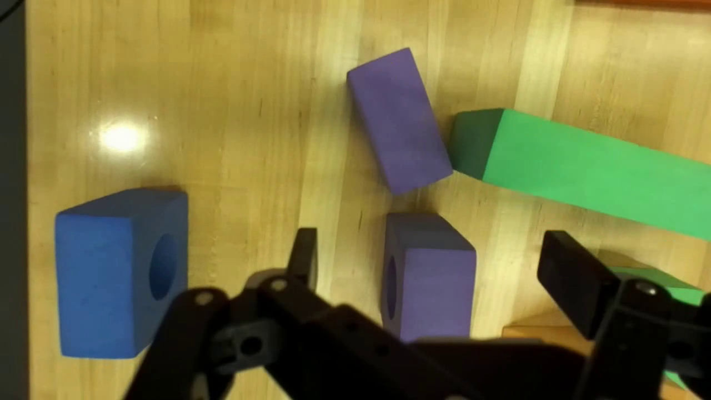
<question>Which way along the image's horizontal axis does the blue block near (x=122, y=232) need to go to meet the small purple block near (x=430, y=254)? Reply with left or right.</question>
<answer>right</answer>
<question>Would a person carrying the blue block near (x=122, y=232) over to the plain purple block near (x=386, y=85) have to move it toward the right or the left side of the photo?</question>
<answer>right</answer>
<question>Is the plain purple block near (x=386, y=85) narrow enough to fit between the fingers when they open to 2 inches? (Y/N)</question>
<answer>Y.</answer>
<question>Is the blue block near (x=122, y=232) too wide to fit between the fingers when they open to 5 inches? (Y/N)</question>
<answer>N.</answer>
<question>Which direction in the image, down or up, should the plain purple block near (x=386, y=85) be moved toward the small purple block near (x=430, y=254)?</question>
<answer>down</answer>
